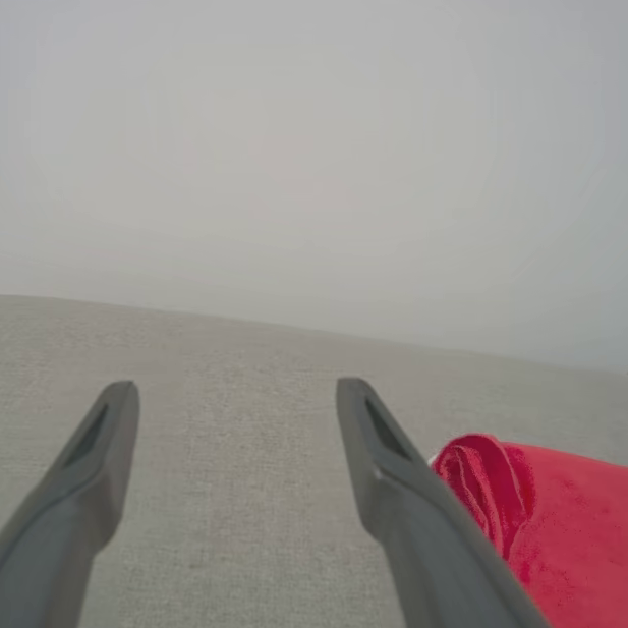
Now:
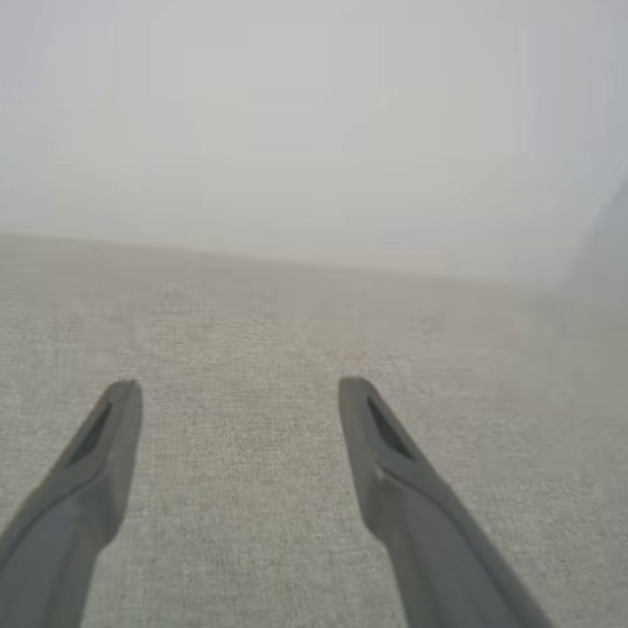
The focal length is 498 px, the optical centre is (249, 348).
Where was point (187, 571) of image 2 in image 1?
[324, 519]
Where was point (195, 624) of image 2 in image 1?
[330, 546]
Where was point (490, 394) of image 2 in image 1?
[537, 441]
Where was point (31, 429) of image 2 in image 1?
[221, 433]
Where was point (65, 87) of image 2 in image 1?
[214, 207]
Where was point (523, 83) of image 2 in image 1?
[581, 201]
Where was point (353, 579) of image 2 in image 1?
hidden
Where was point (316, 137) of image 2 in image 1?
[403, 244]
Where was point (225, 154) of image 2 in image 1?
[329, 256]
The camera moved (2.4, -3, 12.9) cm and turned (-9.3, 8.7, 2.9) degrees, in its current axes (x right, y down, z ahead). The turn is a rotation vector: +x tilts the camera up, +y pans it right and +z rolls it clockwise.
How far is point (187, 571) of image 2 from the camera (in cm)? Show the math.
Match in image 1: (324, 519)
Lens distortion: small
Without the rotation = (324, 519) rotated by (9.3, -8.7, -2.9) degrees = (252, 429)
Disparity in y = 429 - 571 = -142 px
Pixels from centre = 429 - 348 = 81 px
Depth = (focal length * move down - pixels from centre * move ahead) / disparity = (498 * (-3) - 81 * 12.9) / (-142) = (-1494 - 1044.9) / (-142) = -2538.9 / (-142) = 17.9 cm
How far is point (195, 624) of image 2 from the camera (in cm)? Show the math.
Match in image 1: (330, 546)
Lens distortion: small
Without the rotation = (330, 546) rotated by (9.3, -8.7, -2.9) degrees = (259, 453)
Disparity in y = 453 - 624 = -171 px
Pixels from centre = 453 - 348 = 105 px
Depth = (focal length * move down - pixels from centre * move ahead) / disparity = (498 * (-3) - 105 * 12.9) / (-171) = (-1494 - 1354.5) / (-171) = -2848.5 / (-171) = 16.7 cm
